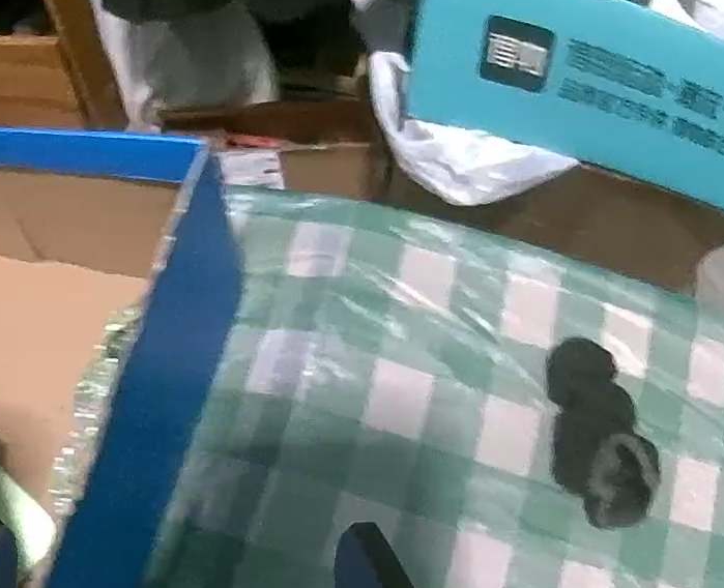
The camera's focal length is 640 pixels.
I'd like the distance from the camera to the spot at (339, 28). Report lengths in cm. 82.2 centimetres
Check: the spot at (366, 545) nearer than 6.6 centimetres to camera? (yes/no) no
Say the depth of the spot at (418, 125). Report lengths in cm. 49.3 centimetres
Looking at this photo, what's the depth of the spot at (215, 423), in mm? 294 millimetres
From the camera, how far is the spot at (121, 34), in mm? 637 millimetres
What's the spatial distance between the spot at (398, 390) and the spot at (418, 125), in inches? 10.1 inches
